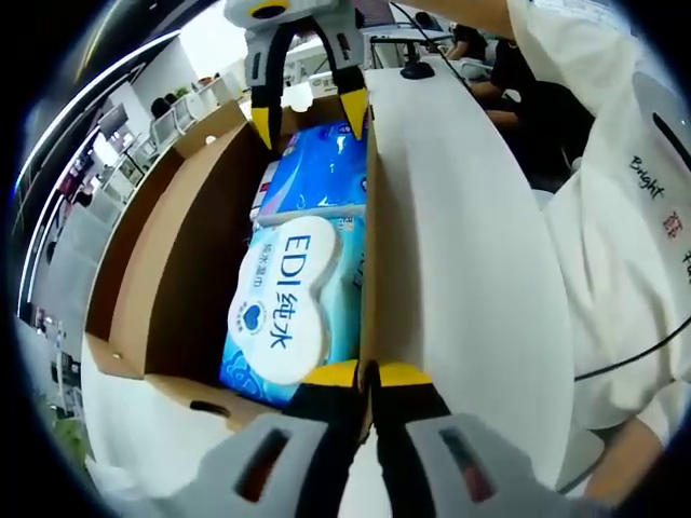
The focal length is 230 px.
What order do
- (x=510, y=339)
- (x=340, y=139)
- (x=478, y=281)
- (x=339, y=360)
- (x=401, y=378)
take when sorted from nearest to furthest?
1. (x=401, y=378)
2. (x=339, y=360)
3. (x=510, y=339)
4. (x=478, y=281)
5. (x=340, y=139)

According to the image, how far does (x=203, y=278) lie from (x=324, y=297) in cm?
12.1

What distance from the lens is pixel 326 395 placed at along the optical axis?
0.072 m

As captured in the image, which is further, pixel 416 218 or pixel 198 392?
pixel 416 218

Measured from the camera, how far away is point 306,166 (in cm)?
19.2

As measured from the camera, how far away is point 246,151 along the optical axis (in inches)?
8.66

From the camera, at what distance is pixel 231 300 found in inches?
7.68

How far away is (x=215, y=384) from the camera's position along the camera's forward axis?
0.124 m

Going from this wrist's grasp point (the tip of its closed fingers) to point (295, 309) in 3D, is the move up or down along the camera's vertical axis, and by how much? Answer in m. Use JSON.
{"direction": "up", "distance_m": 0.023}

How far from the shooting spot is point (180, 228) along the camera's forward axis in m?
0.141

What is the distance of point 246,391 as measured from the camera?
0.384 ft

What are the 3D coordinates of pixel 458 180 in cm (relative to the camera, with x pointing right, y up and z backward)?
(10.9, 9.2, -23.2)

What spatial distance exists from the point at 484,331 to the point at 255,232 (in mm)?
205

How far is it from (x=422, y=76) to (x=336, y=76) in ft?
1.446

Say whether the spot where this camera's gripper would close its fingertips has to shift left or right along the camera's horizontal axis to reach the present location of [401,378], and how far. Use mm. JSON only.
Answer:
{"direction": "right", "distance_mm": 18}

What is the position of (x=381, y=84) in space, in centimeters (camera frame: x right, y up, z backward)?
(4.3, 40.8, -40.6)

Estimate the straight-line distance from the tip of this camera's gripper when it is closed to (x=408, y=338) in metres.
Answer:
0.058

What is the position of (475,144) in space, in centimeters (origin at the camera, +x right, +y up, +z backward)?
(15.8, 16.5, -26.0)

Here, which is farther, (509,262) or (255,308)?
(509,262)

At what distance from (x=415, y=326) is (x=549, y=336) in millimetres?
125

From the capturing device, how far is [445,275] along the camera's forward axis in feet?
0.607

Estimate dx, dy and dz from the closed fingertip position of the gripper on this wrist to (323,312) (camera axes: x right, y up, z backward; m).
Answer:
(-0.020, 0.022, -0.002)

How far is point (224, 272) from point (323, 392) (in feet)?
0.557

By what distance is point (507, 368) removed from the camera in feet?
0.456

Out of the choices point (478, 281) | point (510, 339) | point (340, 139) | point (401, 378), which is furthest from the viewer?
point (340, 139)

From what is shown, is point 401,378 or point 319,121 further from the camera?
point 319,121

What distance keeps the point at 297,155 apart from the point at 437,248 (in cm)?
16.3
